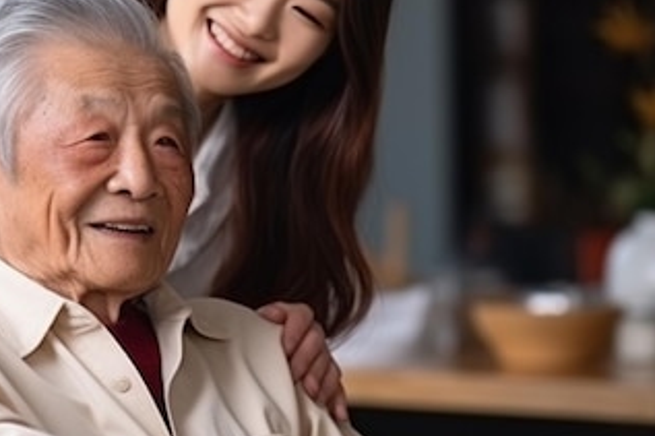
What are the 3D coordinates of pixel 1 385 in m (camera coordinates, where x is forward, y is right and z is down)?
(2.91, -0.26, 0.13)

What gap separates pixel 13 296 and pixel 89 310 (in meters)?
0.09

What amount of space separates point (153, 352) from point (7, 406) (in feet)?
0.88

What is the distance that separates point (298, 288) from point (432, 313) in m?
2.28

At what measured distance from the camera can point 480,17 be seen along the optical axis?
1194 cm

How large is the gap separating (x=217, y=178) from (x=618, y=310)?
205cm

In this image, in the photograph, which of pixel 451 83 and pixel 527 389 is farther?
pixel 451 83

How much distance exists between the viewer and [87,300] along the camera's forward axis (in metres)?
3.08

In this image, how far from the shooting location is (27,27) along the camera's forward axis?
3006mm

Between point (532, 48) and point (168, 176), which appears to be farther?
point (532, 48)

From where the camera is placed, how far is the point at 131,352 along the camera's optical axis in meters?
3.12

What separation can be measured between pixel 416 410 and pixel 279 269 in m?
1.72

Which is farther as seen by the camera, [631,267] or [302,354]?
[631,267]

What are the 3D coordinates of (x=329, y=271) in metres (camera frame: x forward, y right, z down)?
(3.65, 0.00, 0.05)

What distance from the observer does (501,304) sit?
5.63m

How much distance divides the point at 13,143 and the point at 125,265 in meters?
0.14

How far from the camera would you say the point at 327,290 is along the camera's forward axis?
3.69m

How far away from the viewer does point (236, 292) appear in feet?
12.2

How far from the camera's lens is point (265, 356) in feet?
10.7

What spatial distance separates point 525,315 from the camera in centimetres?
546

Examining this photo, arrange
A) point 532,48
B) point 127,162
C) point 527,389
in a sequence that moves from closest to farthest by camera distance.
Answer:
point 127,162 < point 527,389 < point 532,48

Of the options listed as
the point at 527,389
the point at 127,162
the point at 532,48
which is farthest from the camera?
the point at 532,48

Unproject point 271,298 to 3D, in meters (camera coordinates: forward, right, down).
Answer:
(3.72, -0.06, 0.08)
